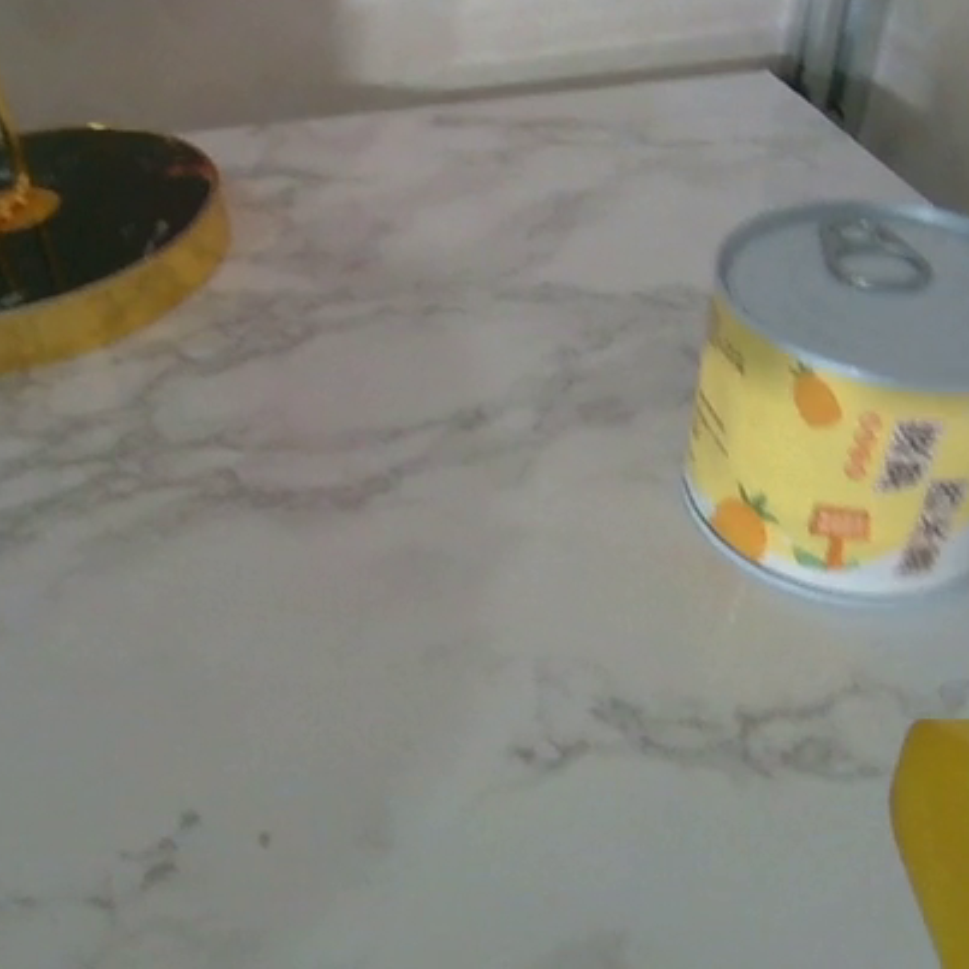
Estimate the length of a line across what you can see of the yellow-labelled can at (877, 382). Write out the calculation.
Real span: about 9.5 cm
Endpoints: (814, 593), (931, 206)
Span in pixels = sqrt((931 - 814)^2 + (593 - 206)^2) = 404 px
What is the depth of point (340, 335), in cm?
30.7
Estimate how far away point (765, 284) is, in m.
0.21
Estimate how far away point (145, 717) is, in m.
0.20
